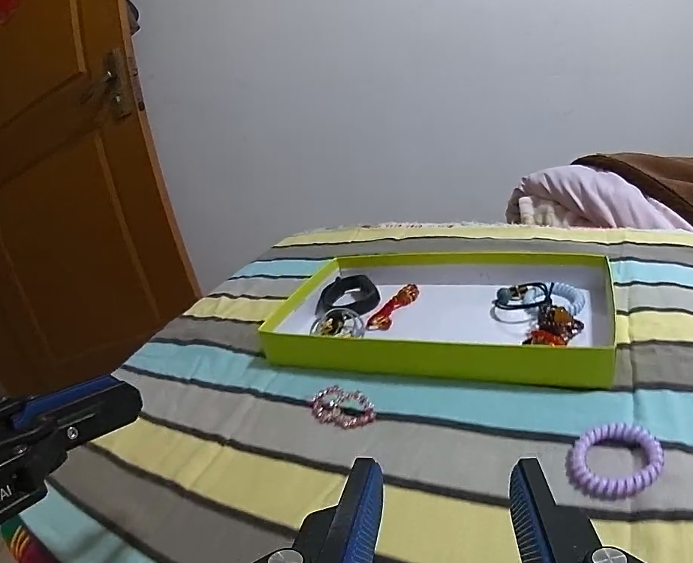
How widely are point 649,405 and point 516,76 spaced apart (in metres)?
1.357

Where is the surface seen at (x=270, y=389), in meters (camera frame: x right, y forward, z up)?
(-0.062, 0.358, -0.084)

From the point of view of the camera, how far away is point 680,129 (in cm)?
135.2

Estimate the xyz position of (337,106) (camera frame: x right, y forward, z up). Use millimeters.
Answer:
(-47, 1365, 543)

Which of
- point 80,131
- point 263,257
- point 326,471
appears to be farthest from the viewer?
point 80,131

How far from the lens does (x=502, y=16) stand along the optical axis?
1.235 m

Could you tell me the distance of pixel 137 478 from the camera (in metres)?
0.298

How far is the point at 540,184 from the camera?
0.788 meters

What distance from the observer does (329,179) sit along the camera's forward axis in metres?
1.459

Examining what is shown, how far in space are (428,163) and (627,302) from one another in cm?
116.5

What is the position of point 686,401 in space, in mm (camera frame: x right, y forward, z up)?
(212, 225, -70)

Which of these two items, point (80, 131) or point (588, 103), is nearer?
point (80, 131)

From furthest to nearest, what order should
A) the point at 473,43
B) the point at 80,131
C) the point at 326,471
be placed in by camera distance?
the point at 473,43, the point at 80,131, the point at 326,471

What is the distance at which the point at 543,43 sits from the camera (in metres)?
1.266

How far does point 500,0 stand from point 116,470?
151.5cm

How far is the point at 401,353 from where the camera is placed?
32.1 centimetres

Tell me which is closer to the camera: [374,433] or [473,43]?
[374,433]

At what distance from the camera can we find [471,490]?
224 mm

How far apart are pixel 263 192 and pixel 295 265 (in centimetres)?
94.2

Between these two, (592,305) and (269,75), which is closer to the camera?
(592,305)

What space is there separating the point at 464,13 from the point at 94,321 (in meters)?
1.451

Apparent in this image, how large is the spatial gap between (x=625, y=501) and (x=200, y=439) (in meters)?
0.290

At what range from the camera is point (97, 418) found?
0.555 ft
